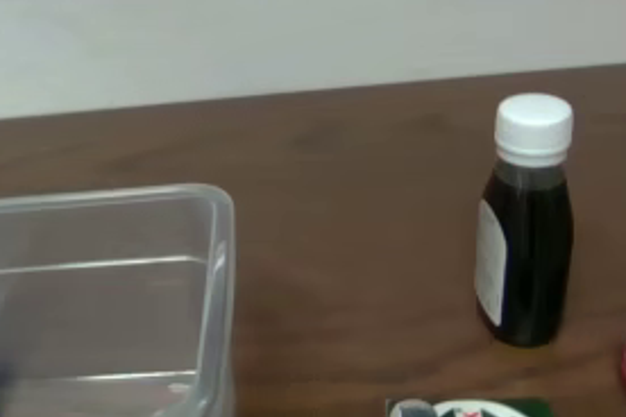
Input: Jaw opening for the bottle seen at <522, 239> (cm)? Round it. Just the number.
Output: 4
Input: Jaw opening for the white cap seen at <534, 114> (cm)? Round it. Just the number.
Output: 3
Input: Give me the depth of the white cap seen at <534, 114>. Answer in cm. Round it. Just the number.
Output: 29
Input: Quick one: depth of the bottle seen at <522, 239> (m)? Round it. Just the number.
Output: 0.31
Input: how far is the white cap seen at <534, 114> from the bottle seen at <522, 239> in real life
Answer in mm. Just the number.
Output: 55
